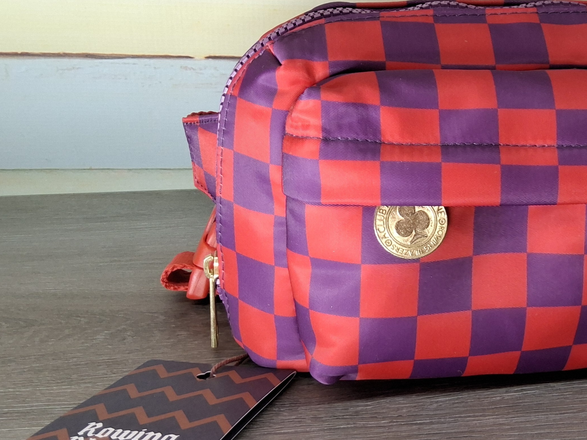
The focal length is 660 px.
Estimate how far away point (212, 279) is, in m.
0.256
